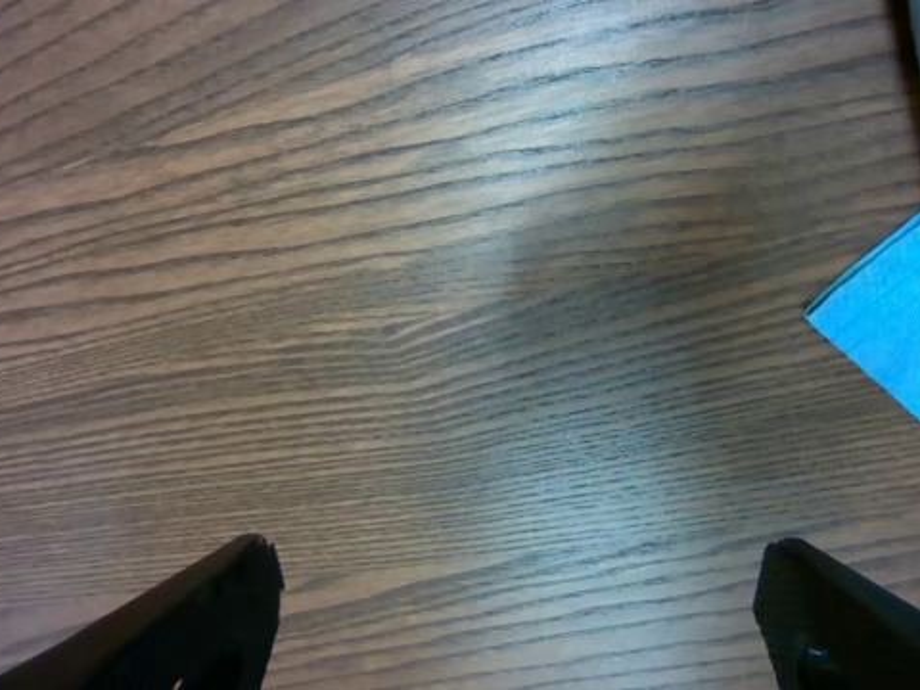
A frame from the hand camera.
> Looking at this frame, should the TCP go left to align with the cloth at (888, 313)?
No.
